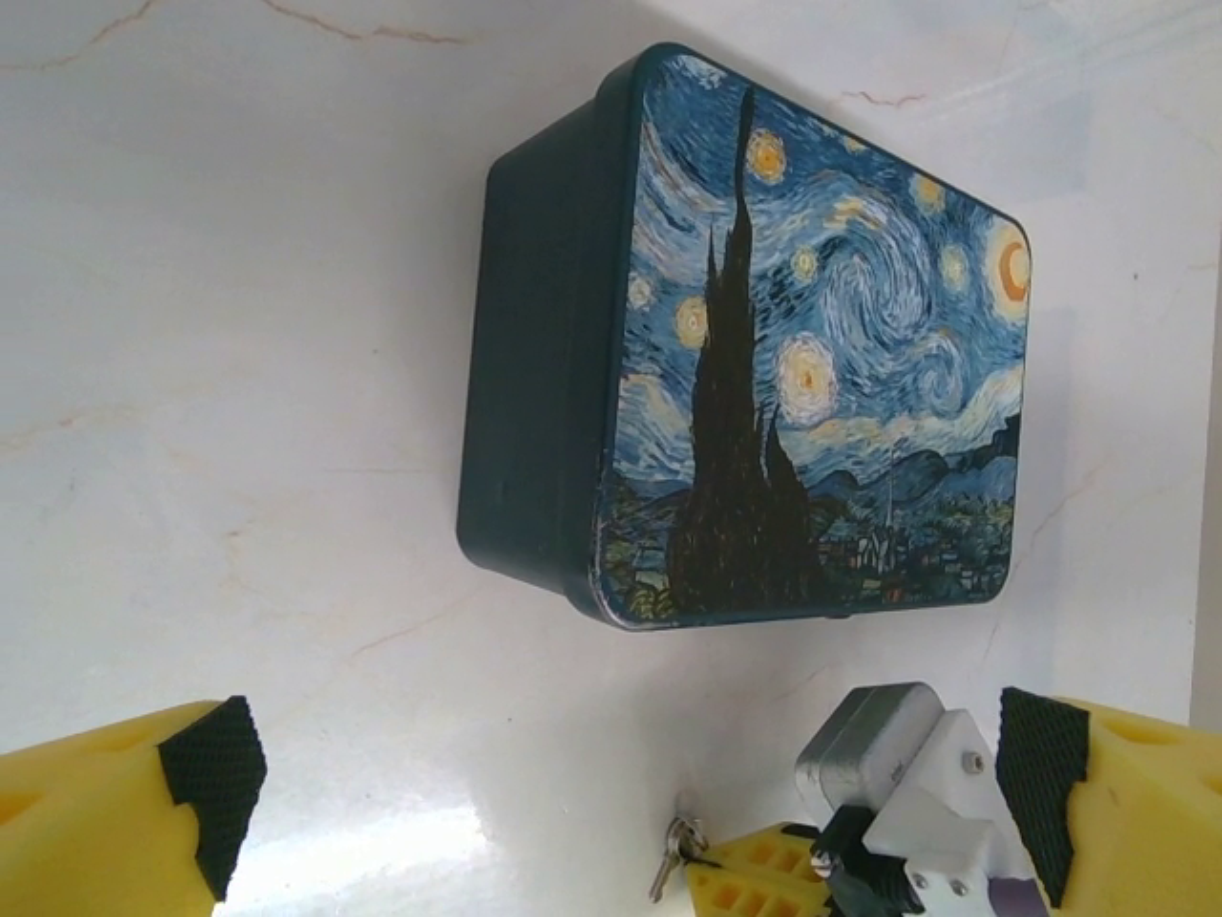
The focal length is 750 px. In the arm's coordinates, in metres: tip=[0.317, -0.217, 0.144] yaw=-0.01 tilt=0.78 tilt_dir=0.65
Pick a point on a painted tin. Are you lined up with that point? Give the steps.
Painted tin: pixel (745, 402)
Going straight down, the gripper lands at: (323, 593)
Error right in the picture ≈ 0.076 m
Error up in the picture ≈ 0.047 m
Picture right, in the arm's axes = (cos(yaw), sin(yaw)) = (cos(-0.01), sin(-0.01)) = (1.000, -0.010)
Picture up, in the arm's axes = (-sin(yaw), cos(yaw)) = (0.010, 1.000)
Move = error right × picture right + error up × picture up = 0.076 × (1.000, -0.010) + 0.047 × (0.010, 1.000) = (0.076, 0.046) m
Goal = tip + move = (0.317, -0.217) + (0.076, 0.046) = (0.393, -0.171) m
Length of the move = √(0.076² + 0.046²) = 0.089 m
Lined up (within 0.02 m)? 0.089 ≥ 0.02, so no
